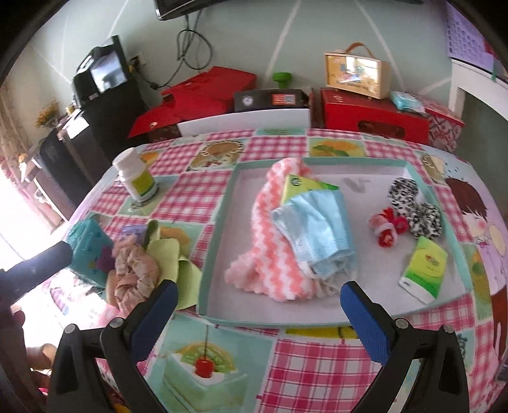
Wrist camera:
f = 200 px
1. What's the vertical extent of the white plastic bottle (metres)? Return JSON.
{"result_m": 0.098}
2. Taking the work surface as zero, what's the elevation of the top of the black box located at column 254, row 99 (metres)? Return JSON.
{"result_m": 0.077}
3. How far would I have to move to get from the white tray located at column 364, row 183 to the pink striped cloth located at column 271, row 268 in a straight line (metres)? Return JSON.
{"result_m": 0.202}
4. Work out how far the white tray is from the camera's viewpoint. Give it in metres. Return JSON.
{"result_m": 0.263}
